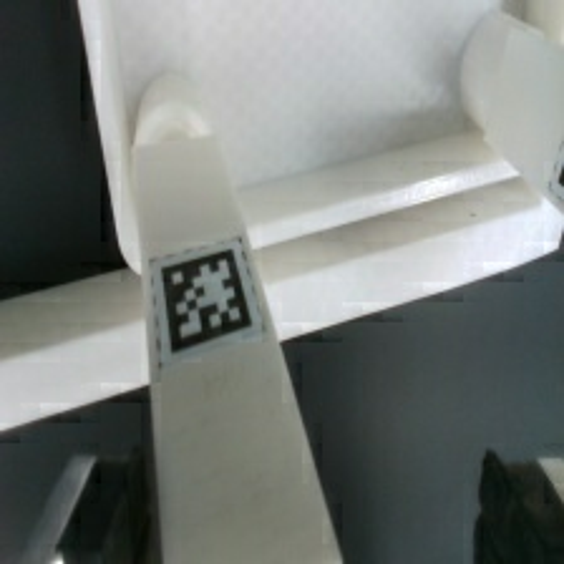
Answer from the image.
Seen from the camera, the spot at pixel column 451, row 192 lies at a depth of 20 cm.
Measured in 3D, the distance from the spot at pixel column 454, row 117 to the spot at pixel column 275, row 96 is 10 cm.
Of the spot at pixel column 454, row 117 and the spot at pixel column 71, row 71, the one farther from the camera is the spot at pixel column 454, row 117.
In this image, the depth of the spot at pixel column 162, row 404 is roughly 9 cm.
